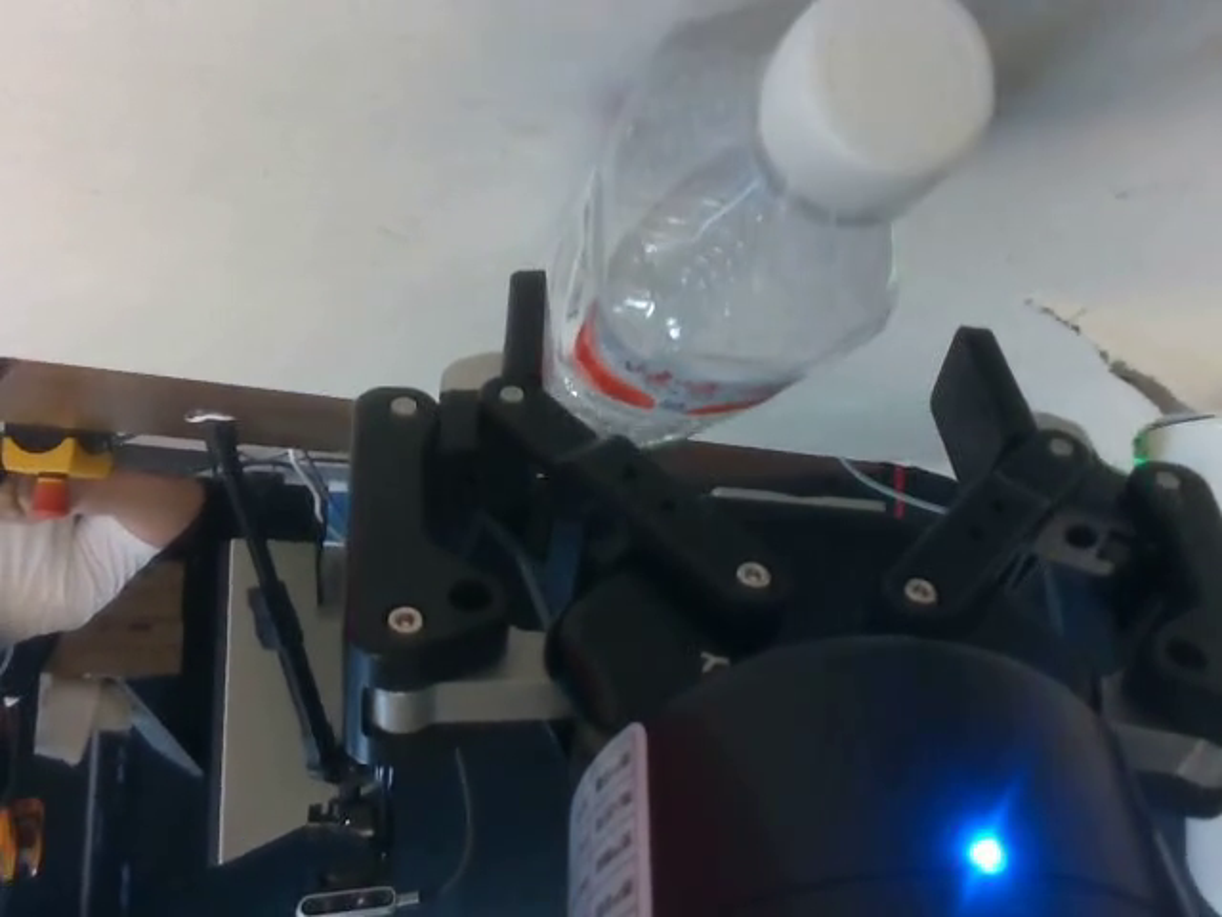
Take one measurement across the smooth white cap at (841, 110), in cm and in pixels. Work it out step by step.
Real span: about 3.4 cm
Endpoints: (758, 110), (993, 110)
Span in pixels = 993 - 758 = 235 px
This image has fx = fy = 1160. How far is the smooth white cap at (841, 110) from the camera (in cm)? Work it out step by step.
Depth = focal length * real span / span in pixels = 1160 * 3.4 / 235 = 16.8 cm
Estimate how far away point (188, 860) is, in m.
3.545
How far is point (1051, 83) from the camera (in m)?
0.246
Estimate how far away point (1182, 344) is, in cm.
42.3
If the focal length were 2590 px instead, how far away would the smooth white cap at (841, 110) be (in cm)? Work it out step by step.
Depth = focal length * real span / span in pixels = 2590 * 3.4 / 235 = 37.5 cm
